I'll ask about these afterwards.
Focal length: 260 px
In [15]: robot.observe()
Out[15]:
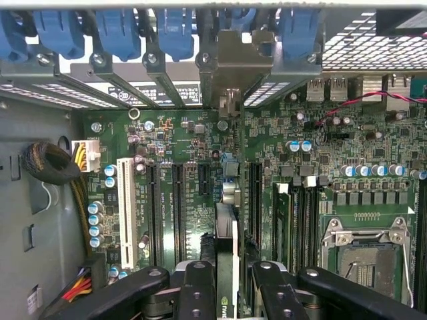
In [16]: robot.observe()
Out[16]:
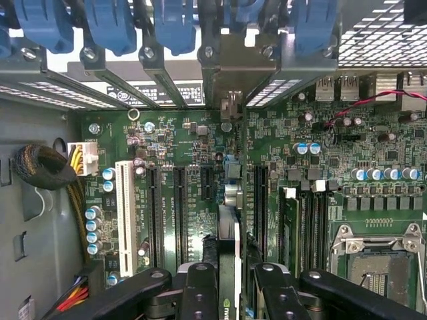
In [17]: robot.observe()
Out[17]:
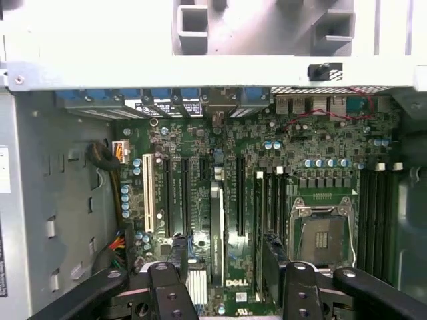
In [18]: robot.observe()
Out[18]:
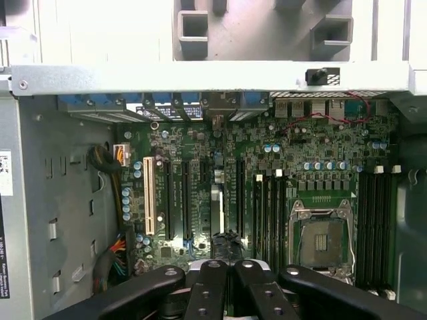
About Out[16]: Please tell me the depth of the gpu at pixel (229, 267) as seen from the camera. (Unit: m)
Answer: 0.132
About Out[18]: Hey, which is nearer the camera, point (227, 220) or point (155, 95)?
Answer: point (155, 95)
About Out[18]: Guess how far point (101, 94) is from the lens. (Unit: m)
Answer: 0.170
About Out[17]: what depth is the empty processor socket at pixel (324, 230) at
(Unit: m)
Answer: 0.305
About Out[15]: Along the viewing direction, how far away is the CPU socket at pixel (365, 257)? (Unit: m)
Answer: 0.220
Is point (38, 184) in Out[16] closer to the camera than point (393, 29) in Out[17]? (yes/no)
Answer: yes
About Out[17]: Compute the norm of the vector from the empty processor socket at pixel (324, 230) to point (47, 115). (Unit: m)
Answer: 0.295
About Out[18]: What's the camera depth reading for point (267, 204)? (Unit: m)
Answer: 0.303
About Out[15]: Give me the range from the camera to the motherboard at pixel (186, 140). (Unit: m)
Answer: 0.210
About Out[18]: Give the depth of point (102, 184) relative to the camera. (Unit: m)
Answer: 0.251
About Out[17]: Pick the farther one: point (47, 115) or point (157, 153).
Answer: point (157, 153)
